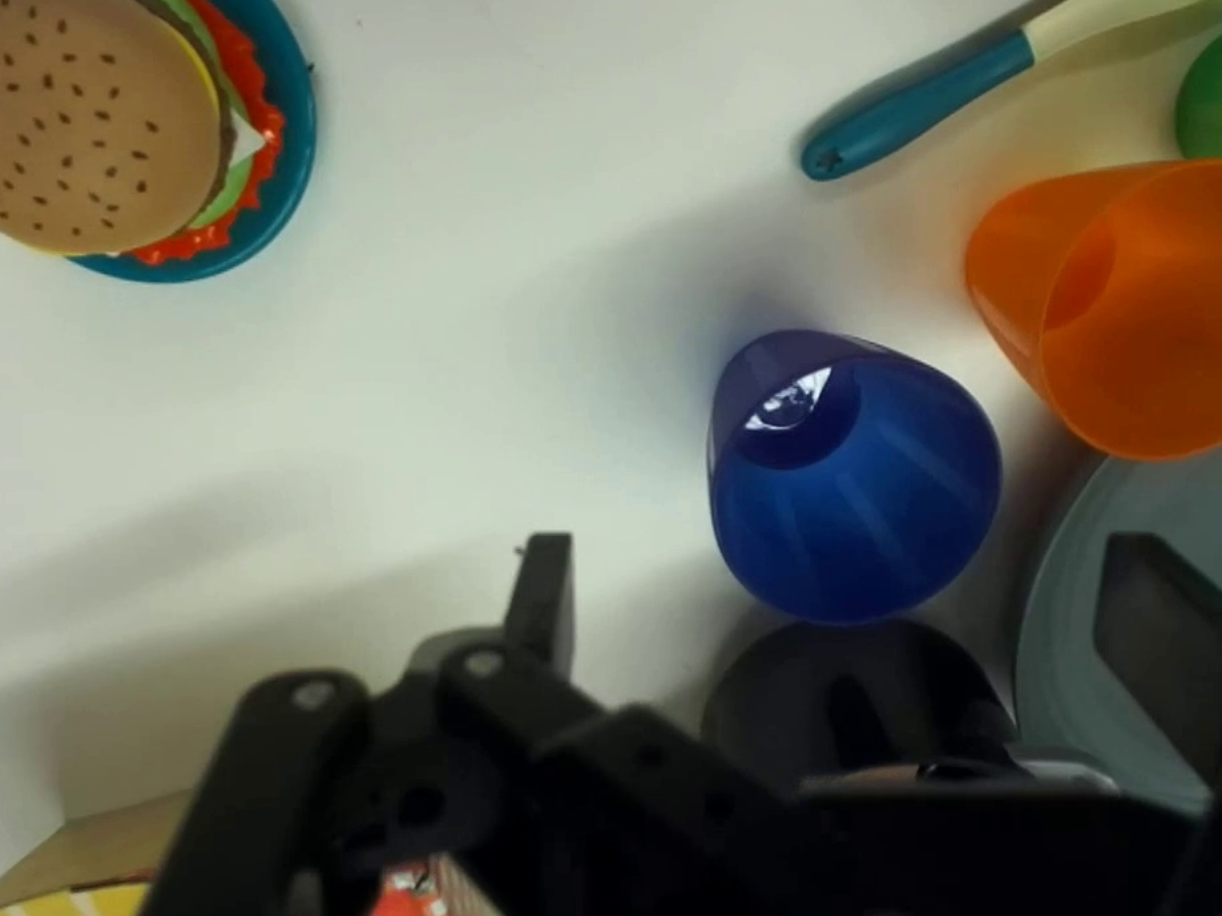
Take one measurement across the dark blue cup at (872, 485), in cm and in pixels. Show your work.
Physical size: about 8.0 cm
Edge pixels: (706, 460), (998, 505)
Size in the image = sqrt((998 - 706)^2 + (505 - 460)^2) = 295 px
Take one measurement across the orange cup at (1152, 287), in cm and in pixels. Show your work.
Physical size: about 8.0 cm
Edge pixels: (1136, 165), (1176, 459)
Size in the image = sqrt((1176 - 1136)^2 + (459 - 165)^2) = 297 px
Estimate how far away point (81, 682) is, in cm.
34.8
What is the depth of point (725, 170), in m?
0.301
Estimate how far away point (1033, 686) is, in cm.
36.3
